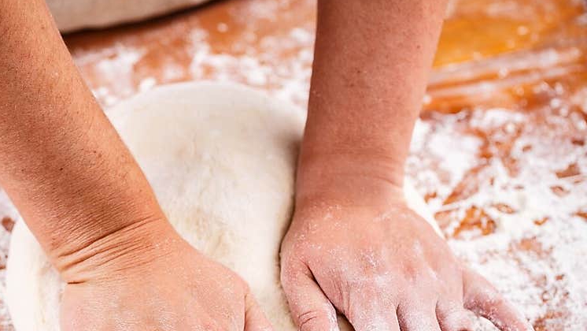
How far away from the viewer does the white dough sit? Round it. 81 cm
